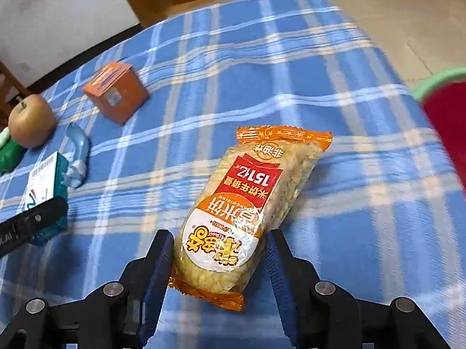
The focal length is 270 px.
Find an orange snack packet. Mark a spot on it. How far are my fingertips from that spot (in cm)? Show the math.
Where the fingertips would meet: at (223, 242), depth ~ 12.9 cm
Orange snack packet: at (250, 209), depth ~ 11.6 cm
Ahead = object depth - fingertip depth = 11.6 - 12.9 = -1.3 cm
Right of the fingertips ~ 1.1 cm
Down from the fingertips ~ -1.8 cm
Straight-line distance = sqrt(ahead**2 + right**2 + down**2) = sqrt((-1.3)**2 + 1.1**2 + (-1.8)**2) = 2.5 cm
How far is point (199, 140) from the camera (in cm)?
20.9
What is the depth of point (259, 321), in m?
0.13
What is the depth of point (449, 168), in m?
0.13
